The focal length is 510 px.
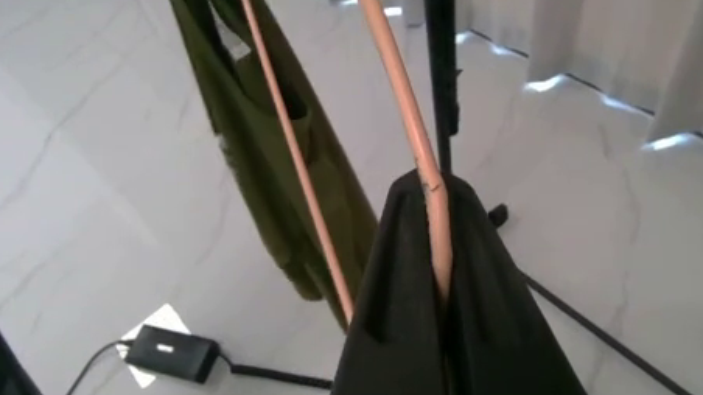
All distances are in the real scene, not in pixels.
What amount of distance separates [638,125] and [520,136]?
33.5 cm

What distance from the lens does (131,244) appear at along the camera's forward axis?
1.45 metres

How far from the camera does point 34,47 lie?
2.17m

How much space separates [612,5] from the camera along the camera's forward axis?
1268 millimetres

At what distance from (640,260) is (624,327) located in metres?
0.18

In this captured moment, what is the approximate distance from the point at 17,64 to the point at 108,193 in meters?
0.96

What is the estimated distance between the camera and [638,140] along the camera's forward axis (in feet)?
4.44

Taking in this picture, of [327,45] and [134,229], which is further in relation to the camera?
[327,45]

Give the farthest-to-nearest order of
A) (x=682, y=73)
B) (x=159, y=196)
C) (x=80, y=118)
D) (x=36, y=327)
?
1. (x=80, y=118)
2. (x=159, y=196)
3. (x=36, y=327)
4. (x=682, y=73)

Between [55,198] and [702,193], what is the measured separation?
6.084 feet

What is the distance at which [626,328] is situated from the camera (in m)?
1.07

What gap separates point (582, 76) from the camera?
4.903 ft

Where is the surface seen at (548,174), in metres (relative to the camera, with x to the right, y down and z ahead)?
(0.545, -0.063, 1.352)

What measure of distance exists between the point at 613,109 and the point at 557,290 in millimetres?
626

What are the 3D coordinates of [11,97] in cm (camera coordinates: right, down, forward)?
(-128.3, -38.0, 198.0)

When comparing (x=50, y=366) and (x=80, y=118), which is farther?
(x=80, y=118)

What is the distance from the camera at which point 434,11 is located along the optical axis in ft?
2.34

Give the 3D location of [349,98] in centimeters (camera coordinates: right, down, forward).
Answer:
(-0.4, -32.9, 168.0)

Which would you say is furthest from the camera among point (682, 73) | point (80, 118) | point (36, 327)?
point (80, 118)

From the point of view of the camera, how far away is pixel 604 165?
1.33m

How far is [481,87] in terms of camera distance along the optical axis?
1.60m

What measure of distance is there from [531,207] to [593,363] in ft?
1.39
